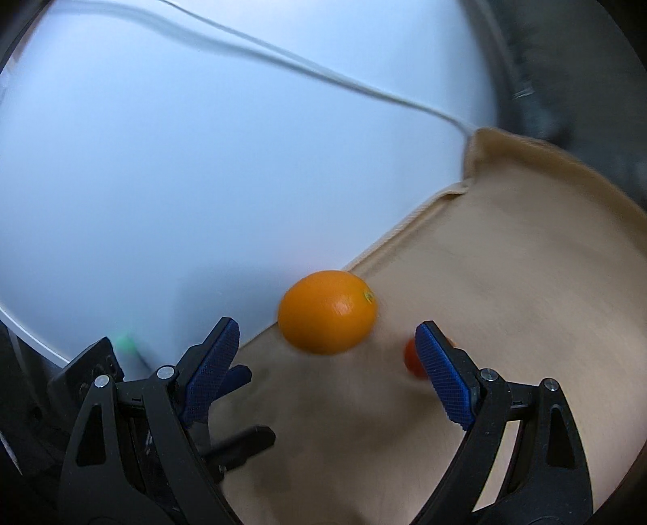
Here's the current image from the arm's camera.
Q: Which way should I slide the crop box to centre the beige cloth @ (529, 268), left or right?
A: right
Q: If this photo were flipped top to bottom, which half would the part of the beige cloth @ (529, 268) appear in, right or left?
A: right
